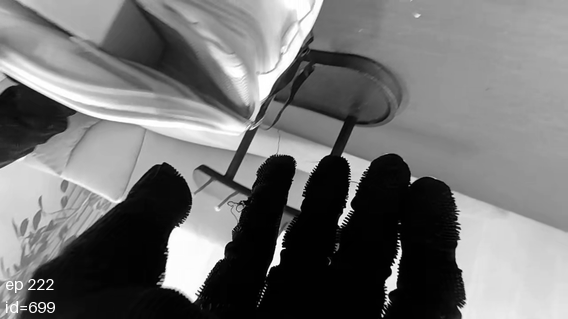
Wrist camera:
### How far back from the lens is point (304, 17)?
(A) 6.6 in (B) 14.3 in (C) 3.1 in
A

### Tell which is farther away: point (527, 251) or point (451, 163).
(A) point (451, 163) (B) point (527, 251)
B

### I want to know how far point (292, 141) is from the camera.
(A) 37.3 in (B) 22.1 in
B

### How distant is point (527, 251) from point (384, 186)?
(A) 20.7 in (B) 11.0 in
A

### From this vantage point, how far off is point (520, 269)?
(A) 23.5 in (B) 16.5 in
B

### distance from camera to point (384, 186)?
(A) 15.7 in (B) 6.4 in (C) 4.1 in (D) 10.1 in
C

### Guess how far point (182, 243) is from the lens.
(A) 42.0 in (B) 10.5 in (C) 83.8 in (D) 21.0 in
D

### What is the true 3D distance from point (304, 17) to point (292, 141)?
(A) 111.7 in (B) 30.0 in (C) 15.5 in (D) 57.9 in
C

